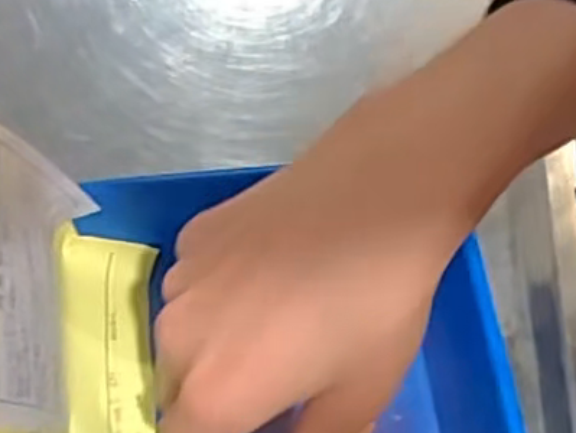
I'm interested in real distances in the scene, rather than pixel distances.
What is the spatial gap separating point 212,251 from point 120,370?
0.114 m

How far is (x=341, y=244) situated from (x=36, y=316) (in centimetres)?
11.8

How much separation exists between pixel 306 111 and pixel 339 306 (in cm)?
20.0

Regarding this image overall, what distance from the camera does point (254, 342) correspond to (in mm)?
288

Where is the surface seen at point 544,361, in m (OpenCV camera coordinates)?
(0.115, 0.065, 0.433)

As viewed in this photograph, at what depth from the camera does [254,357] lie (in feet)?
0.947

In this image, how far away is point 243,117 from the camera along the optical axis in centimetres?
46.2

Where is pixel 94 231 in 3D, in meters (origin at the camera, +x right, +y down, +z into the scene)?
(-0.082, 0.007, 0.390)

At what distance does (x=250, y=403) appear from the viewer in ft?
0.960

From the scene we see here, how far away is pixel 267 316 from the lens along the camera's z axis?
0.941 feet

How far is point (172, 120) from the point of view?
45.7cm

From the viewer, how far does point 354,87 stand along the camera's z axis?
48.0cm

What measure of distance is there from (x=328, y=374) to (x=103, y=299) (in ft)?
0.467

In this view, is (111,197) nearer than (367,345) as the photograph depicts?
No

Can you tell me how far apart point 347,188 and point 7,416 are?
0.416ft

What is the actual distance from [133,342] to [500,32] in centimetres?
20.1

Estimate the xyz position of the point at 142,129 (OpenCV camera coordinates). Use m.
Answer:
(-0.072, -0.043, 0.452)

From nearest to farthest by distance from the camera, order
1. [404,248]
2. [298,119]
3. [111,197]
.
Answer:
[404,248] → [111,197] → [298,119]

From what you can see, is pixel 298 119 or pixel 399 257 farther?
pixel 298 119

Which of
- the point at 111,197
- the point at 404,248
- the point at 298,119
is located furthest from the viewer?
the point at 298,119

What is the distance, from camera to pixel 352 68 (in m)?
0.484

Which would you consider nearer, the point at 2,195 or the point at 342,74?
the point at 2,195

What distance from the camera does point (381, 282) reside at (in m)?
0.284
